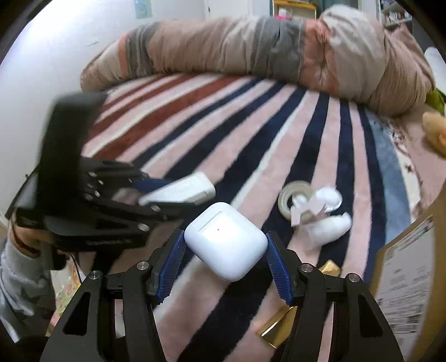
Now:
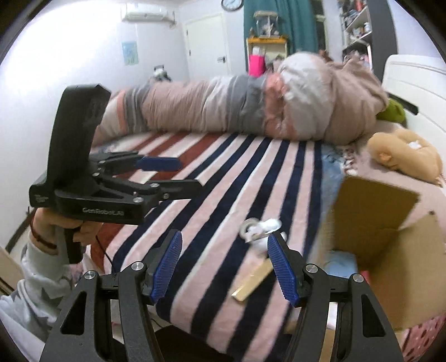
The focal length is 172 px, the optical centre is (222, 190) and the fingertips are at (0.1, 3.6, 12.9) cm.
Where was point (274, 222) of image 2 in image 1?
[333, 193]
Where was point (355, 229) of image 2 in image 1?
out of view
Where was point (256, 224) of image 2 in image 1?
[306, 193]
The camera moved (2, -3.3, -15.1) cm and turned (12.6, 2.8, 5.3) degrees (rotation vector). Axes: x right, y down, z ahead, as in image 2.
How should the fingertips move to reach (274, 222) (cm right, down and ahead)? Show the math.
Same point in image 1: (333, 193)
Lens distortion: too large to triangulate
Estimated depth ~ 32.2 cm
Right of the camera ~ 10.1 cm
Down from the camera ~ 6.2 cm
From the fingertips = (right, down, depth) - fingertips = (10.1, 6.2, 32.2) - (0.1, 3.6, 12.9) = (10.0, 2.6, 19.3) cm
Between the fingers? no
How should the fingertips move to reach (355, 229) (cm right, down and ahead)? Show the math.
Same point in image 1: out of view, so can't triangulate
Estimated depth ~ 19.0 cm
Right of the camera ~ 19.3 cm
Down from the camera ~ 5.6 cm
From the fingertips = (right, down, depth) - fingertips = (19.3, 5.6, 19.0) - (0.1, 3.6, 12.9) = (19.2, 2.0, 6.1) cm
Between the fingers? no
